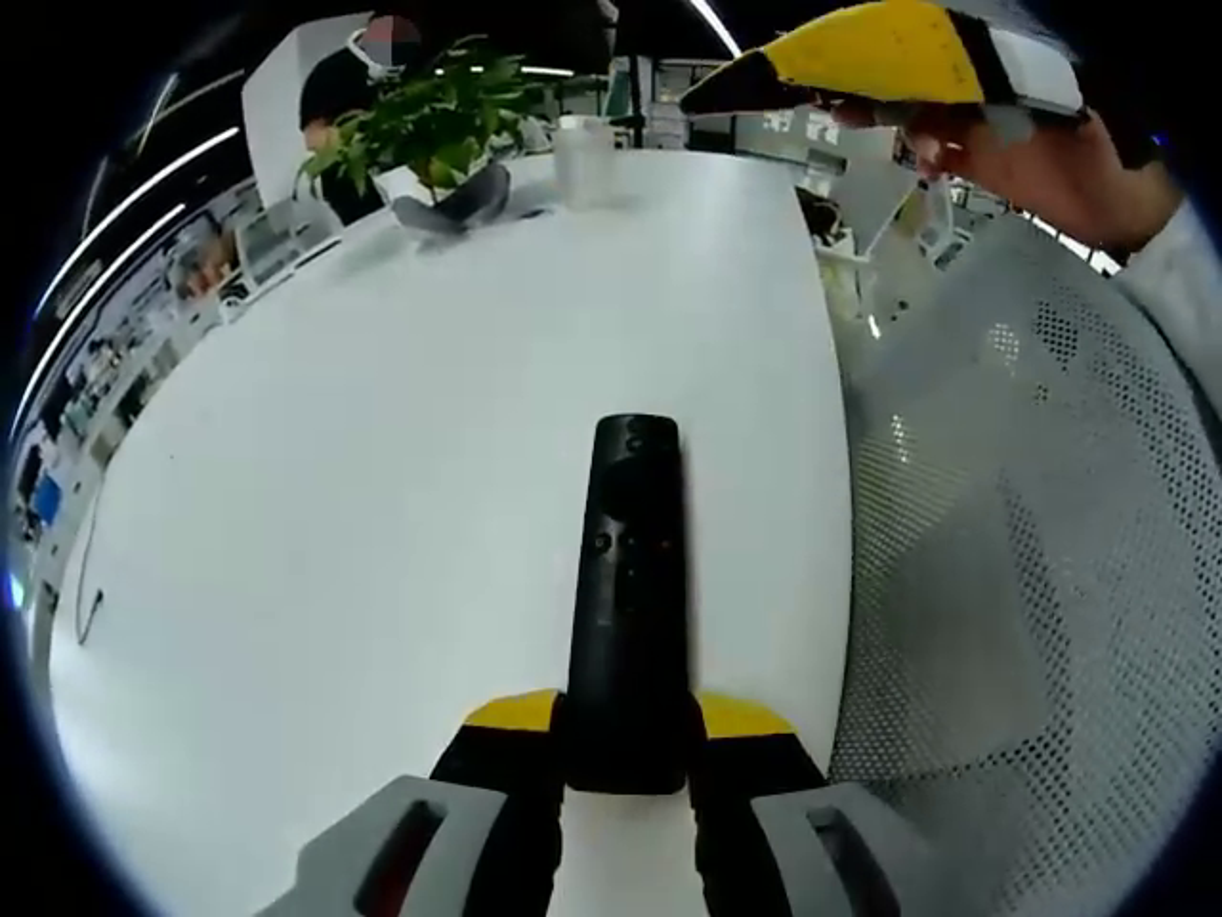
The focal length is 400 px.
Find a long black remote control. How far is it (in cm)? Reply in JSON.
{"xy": [625, 707], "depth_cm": 10.2}
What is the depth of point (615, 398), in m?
0.211
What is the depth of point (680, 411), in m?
0.204
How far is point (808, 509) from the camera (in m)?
0.168
